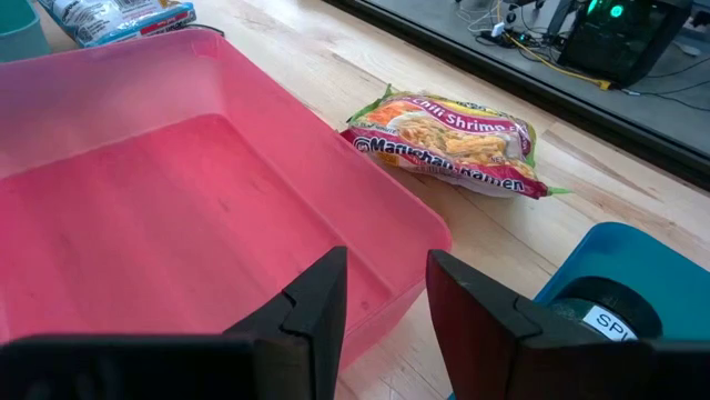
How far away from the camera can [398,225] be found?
183 millimetres

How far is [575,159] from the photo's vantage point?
0.316 metres

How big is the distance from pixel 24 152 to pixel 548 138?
0.415 meters

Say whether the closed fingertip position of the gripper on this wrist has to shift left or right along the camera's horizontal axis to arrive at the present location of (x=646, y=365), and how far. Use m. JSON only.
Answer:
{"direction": "right", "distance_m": 0.018}

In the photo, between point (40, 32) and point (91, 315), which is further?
point (40, 32)

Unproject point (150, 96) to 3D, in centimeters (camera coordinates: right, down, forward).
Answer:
(-15.6, -8.1, 27.3)

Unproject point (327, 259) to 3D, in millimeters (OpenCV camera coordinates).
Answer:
(-7, 15, 94)

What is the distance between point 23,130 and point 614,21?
2.933 m

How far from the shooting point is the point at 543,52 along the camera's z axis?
8.592 feet

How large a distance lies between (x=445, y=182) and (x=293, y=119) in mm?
127

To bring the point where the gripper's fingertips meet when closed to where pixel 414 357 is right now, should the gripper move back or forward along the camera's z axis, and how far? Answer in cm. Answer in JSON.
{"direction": "forward", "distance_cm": 7.9}

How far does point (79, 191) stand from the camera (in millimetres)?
240

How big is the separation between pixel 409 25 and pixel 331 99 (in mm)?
177

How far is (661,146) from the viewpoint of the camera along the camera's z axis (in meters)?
0.313

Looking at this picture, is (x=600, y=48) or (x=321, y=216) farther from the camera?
(x=600, y=48)

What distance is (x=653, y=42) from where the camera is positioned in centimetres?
214.6

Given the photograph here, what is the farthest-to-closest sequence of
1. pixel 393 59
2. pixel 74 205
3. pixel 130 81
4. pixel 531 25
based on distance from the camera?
pixel 531 25
pixel 393 59
pixel 130 81
pixel 74 205

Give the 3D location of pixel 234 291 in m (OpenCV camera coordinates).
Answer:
(-0.068, 0.050, 0.203)

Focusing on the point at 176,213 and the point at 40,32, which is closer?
the point at 176,213

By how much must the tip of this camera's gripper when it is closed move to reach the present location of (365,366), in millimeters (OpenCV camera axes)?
(-5, 64, 74)

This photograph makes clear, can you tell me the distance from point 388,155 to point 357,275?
7.8 cm

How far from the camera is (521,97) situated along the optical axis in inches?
14.89

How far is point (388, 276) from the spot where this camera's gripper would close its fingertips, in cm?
10.3

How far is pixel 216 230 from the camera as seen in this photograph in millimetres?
230

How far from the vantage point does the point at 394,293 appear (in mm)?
208

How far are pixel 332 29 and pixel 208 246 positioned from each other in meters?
0.344

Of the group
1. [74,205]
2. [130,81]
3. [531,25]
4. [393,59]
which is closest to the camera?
[74,205]
